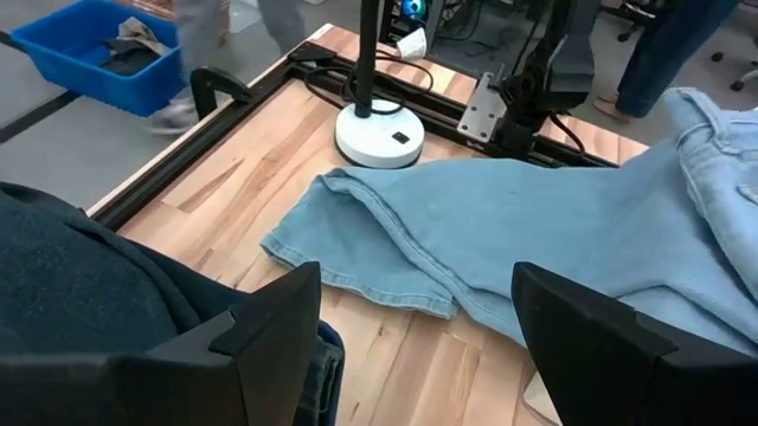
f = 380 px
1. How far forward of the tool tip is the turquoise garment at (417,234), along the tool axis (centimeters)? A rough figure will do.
approx. 29cm
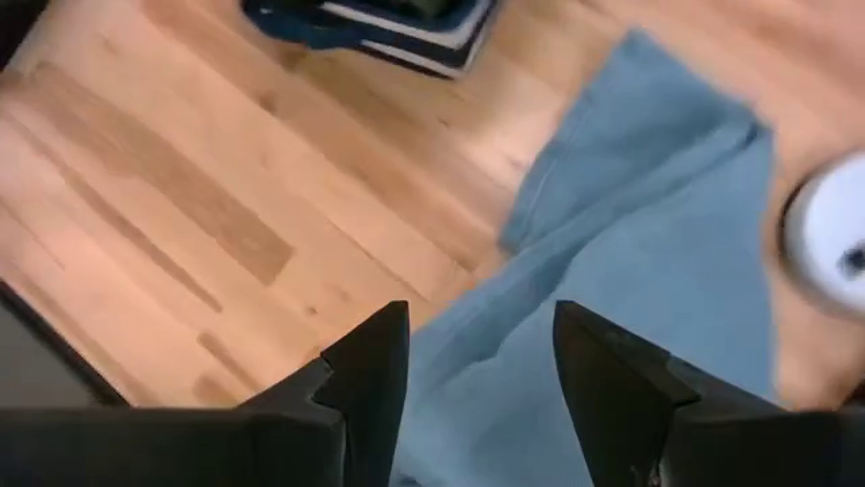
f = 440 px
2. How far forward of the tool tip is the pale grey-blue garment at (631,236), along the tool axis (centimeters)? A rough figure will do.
approx. 23cm
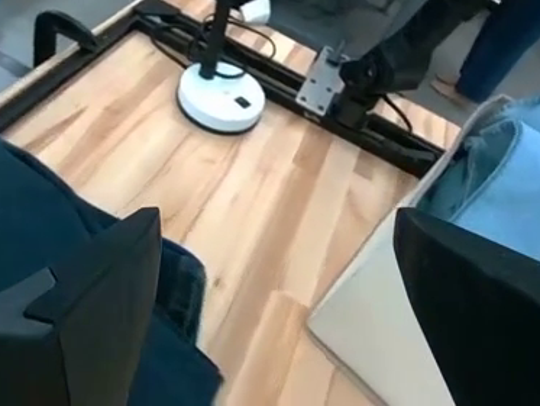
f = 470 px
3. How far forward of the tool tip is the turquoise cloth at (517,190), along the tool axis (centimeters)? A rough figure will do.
approx. 30cm
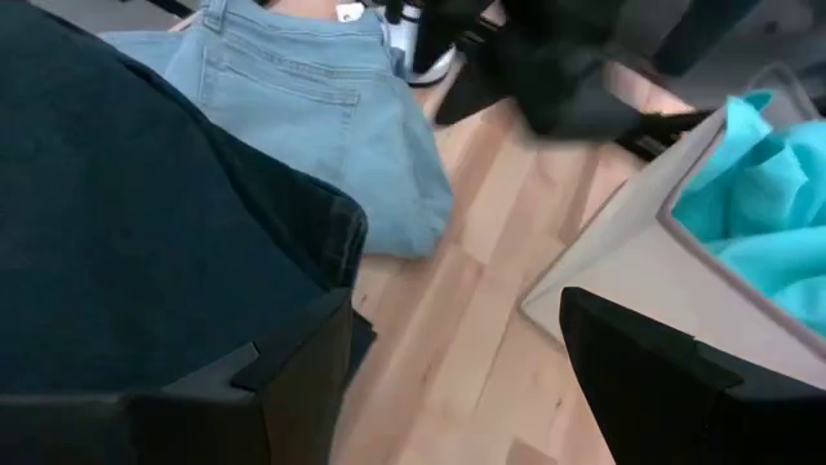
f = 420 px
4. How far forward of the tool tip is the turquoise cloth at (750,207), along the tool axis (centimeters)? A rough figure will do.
approx. 24cm
